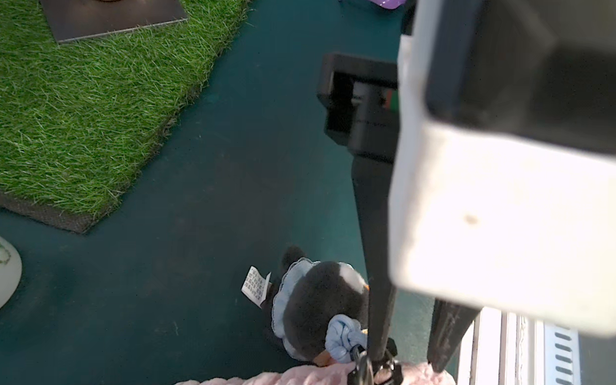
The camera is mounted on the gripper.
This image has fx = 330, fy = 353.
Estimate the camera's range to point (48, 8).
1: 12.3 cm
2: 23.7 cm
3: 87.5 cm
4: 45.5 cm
4
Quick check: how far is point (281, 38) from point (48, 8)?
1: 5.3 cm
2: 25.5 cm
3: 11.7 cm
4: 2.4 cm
2
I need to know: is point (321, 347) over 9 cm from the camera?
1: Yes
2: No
1
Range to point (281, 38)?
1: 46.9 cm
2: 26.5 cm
1
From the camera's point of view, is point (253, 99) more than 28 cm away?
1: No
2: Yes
2
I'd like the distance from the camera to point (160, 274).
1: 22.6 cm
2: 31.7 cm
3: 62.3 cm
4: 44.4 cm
2
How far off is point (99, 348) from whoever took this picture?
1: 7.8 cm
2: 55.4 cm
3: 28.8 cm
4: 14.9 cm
3
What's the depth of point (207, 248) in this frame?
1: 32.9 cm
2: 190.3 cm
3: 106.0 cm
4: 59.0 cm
1
